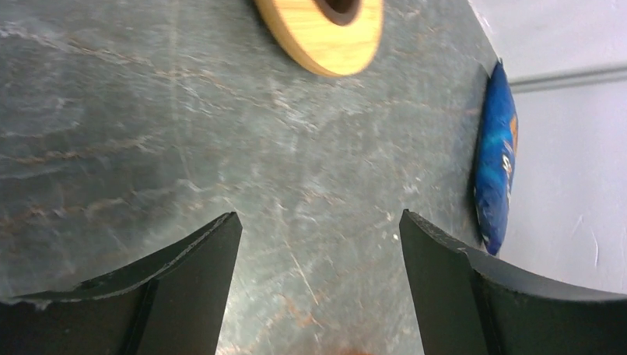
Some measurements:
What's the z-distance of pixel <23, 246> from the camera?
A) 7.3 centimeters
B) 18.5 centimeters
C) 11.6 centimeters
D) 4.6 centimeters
C) 11.6 centimeters
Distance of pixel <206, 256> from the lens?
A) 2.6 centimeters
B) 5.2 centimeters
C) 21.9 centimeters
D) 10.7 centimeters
D) 10.7 centimeters
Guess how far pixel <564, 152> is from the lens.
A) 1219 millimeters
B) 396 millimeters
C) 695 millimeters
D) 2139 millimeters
C) 695 millimeters
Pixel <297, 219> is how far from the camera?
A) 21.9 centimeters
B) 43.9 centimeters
A) 21.9 centimeters
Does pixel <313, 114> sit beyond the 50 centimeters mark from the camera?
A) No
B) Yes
A) No
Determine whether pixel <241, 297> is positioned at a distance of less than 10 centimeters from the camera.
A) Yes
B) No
B) No
